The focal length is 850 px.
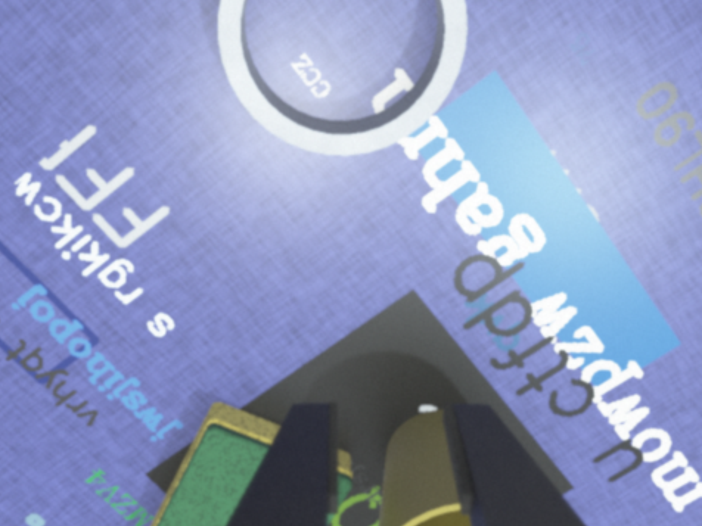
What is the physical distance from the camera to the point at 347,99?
353 millimetres

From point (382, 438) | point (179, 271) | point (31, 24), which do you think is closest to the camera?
point (31, 24)

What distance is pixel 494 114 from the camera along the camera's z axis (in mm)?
357

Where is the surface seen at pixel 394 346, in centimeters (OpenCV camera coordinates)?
(2.0, 3.9, 39.8)

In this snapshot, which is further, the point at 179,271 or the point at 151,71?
the point at 179,271

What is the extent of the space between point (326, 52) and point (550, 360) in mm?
177

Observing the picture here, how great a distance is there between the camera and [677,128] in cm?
36.2

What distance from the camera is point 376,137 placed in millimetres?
335

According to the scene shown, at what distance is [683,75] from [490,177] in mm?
87

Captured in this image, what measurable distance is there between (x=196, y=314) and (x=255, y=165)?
0.250ft

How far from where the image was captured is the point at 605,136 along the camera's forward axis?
362 millimetres

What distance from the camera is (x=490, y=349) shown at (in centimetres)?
40.0

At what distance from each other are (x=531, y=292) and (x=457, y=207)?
0.180 ft

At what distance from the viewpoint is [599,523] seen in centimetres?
44.3

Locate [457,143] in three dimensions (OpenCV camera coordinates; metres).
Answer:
(0.045, -0.050, 0.361)

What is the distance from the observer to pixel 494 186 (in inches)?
14.54

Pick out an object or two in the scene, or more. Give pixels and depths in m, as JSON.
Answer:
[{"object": "sponge", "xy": [204, 504], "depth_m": 0.400}]
